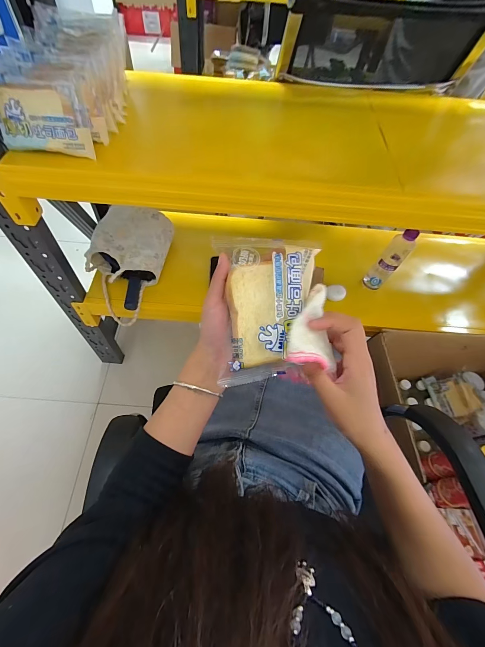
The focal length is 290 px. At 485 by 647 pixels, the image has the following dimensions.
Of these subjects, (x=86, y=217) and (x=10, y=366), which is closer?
(x=86, y=217)

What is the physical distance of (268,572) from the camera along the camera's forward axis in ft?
0.621

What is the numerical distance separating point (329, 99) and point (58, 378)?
2046mm

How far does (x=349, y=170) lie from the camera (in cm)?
60.6

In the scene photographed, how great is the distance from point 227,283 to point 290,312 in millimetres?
72

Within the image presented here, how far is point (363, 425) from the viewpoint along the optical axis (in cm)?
27.7

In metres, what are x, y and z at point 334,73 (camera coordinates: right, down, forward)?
(0.453, -1.234, 1.494)

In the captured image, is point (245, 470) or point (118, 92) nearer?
point (245, 470)

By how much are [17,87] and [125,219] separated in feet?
1.200

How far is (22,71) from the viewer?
0.420m

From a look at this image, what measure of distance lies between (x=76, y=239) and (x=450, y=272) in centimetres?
150.7

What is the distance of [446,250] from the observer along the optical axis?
3.312 ft

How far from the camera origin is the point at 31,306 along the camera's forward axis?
5.553ft

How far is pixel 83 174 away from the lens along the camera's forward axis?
1.621 feet

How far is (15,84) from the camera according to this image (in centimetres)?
40.8

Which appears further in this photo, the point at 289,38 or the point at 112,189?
the point at 289,38

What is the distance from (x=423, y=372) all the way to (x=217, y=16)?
8.378 feet

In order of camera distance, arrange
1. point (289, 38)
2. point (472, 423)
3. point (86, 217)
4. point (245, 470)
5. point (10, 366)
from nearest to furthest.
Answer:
point (245, 470) < point (289, 38) < point (86, 217) < point (472, 423) < point (10, 366)

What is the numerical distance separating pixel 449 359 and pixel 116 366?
3.718 ft

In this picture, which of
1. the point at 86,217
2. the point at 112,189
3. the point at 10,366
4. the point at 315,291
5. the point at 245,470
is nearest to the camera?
the point at 315,291

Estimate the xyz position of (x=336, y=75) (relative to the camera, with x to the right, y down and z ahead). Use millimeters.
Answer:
(461, -1224, 1495)

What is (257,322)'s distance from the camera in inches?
11.84

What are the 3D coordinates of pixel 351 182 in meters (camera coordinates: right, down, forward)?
(0.216, -0.279, 0.598)
